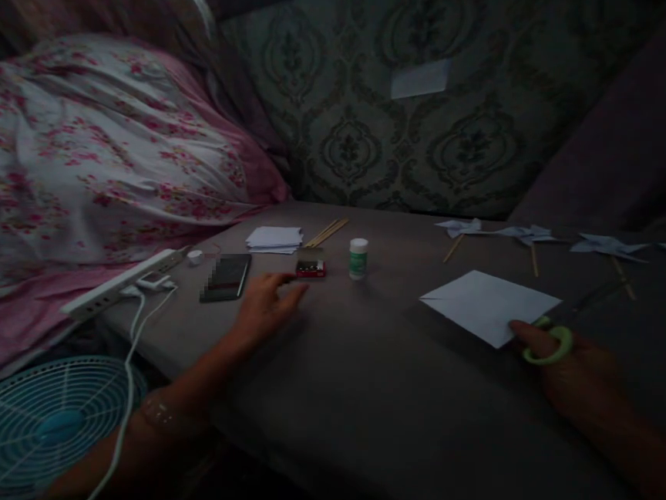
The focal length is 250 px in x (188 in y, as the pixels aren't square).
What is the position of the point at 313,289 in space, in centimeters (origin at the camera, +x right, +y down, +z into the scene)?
(-3.6, 9.3, 43.2)

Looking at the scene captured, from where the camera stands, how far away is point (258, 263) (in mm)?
507

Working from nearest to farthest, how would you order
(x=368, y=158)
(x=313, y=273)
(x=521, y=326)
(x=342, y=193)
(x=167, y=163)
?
1. (x=521, y=326)
2. (x=313, y=273)
3. (x=167, y=163)
4. (x=368, y=158)
5. (x=342, y=193)

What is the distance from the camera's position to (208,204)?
625 millimetres

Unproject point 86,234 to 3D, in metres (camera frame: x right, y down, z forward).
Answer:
(-0.515, -0.043, 0.472)

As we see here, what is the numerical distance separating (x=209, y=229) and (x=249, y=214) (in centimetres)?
16.5

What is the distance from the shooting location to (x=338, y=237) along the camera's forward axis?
602mm

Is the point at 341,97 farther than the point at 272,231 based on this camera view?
Yes

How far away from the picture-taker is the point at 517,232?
601mm

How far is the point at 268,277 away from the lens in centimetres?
34.0

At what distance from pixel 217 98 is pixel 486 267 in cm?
92.8

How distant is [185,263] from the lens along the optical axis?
0.515 meters

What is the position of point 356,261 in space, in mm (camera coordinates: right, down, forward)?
(38, 25, 421)

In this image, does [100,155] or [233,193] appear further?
[233,193]

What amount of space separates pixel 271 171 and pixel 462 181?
1.910ft

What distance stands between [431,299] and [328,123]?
0.777m

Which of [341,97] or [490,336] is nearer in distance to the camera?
[490,336]

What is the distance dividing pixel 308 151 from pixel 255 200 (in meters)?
0.310

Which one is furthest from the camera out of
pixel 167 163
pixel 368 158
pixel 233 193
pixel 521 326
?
pixel 368 158

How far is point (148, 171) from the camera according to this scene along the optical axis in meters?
0.562

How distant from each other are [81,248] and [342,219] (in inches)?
24.19

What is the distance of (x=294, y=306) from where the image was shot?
0.319 m

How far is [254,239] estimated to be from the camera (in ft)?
1.910
